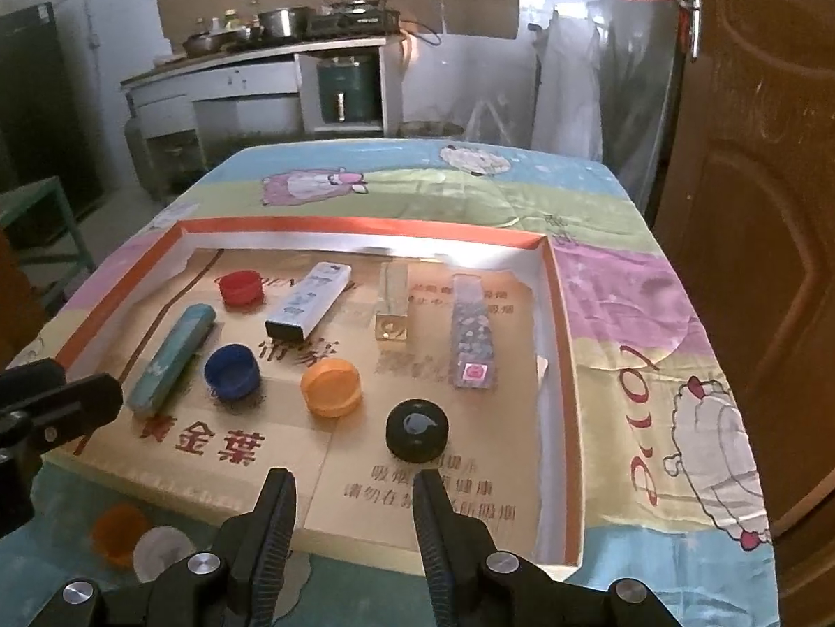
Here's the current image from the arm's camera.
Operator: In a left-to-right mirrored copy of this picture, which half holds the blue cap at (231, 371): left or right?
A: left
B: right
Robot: B
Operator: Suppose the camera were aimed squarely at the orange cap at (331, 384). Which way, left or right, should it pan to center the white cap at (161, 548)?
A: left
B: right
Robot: A
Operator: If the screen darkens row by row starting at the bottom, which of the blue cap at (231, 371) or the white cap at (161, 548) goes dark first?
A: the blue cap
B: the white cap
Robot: B
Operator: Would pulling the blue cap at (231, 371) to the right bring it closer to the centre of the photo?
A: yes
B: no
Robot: A
